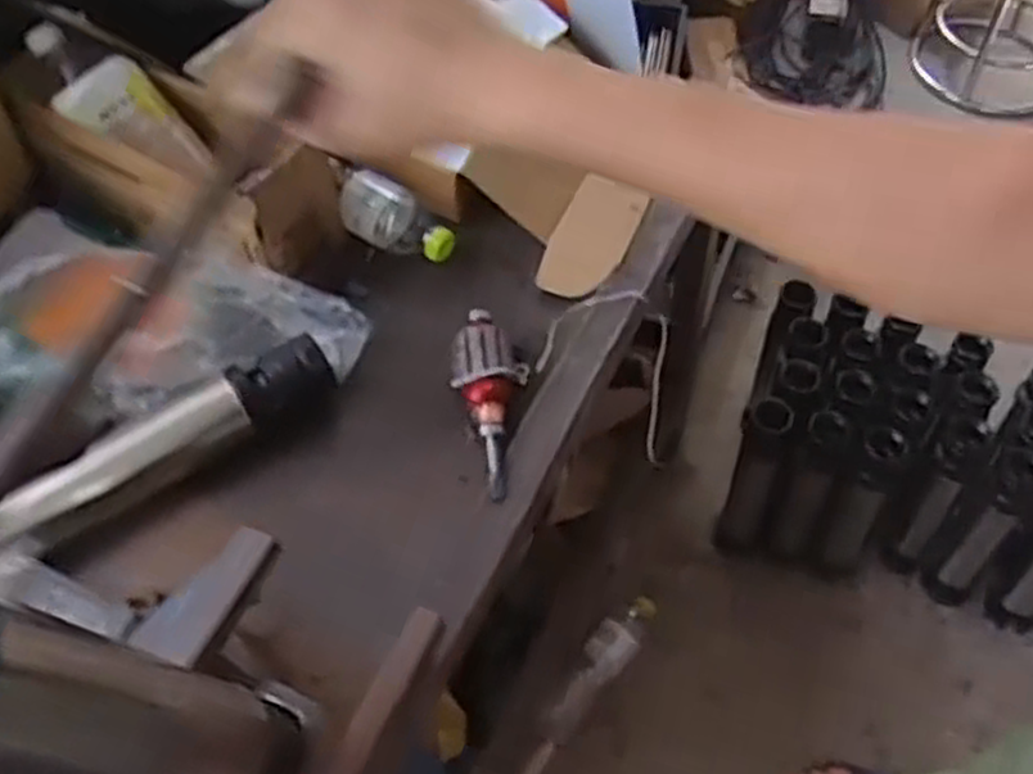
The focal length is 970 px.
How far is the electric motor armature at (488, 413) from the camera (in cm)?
84.3
